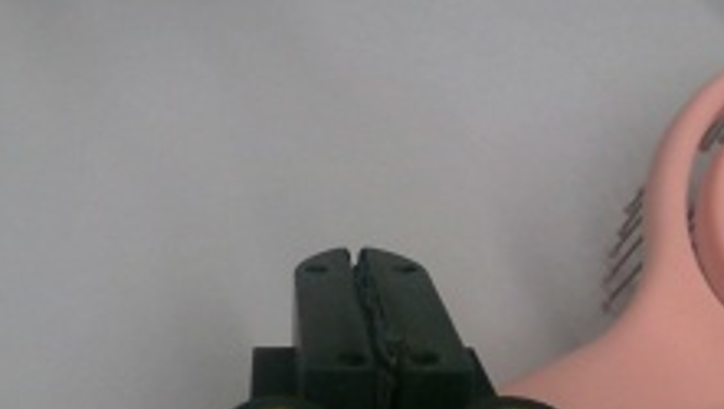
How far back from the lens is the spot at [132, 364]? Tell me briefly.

The depth is 125 millimetres.

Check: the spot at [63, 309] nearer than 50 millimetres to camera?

no

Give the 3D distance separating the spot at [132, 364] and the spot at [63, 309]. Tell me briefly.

It comes to 18 millimetres.

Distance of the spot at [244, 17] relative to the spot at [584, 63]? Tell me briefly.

That's roughly 87 millimetres.

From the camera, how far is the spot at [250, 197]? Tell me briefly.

150 millimetres.

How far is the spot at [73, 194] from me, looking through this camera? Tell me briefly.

Approximately 143 millimetres.

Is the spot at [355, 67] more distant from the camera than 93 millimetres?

yes

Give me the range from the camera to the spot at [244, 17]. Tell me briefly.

Around 182 millimetres.

